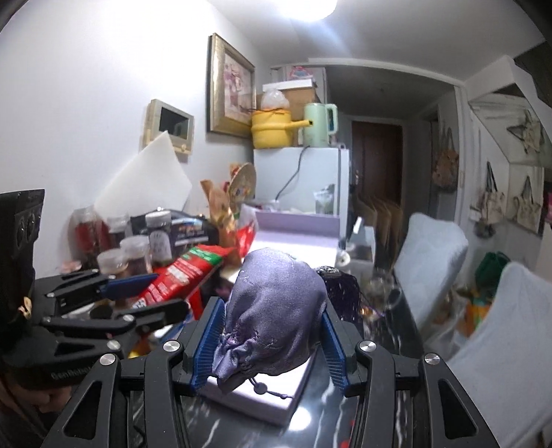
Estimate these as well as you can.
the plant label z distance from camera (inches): Not in view.
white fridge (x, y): <300, 178>
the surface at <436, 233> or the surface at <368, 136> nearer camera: surface at <436, 233>
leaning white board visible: YES.
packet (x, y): <182, 277>
